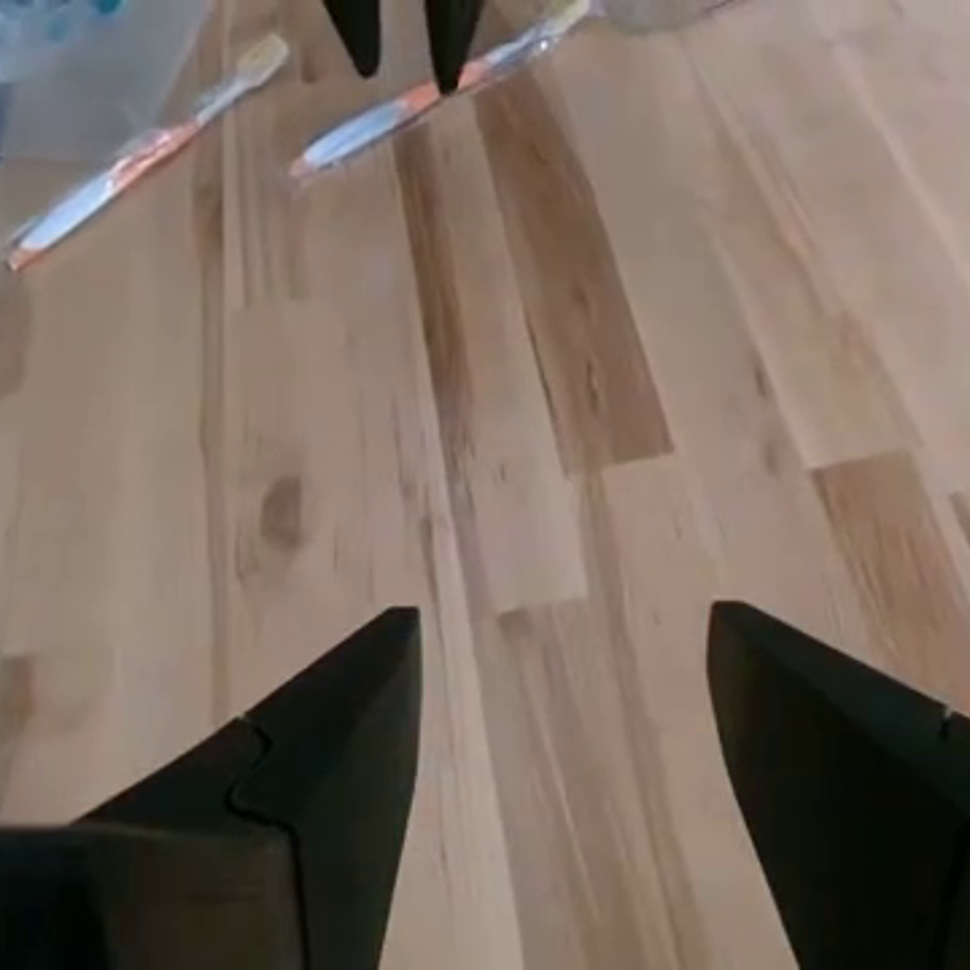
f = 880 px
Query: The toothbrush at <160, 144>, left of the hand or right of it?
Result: left
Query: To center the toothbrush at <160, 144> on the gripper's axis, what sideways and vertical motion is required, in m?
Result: left by 0.187 m, then up by 0.063 m
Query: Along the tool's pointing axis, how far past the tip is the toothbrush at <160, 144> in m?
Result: around 0.386 m
